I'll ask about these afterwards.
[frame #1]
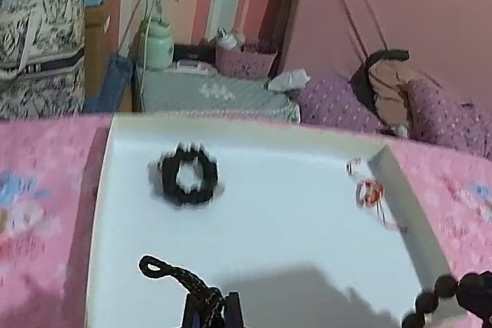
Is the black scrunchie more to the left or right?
left
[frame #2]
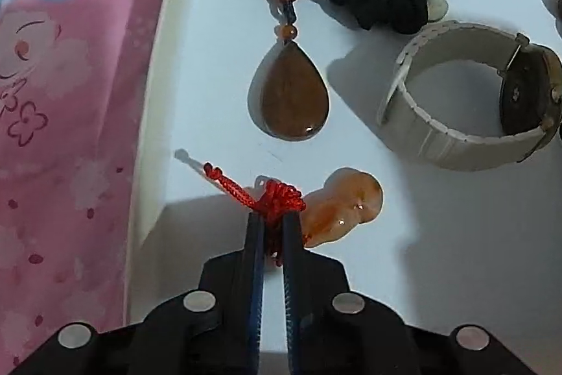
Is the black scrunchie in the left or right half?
right
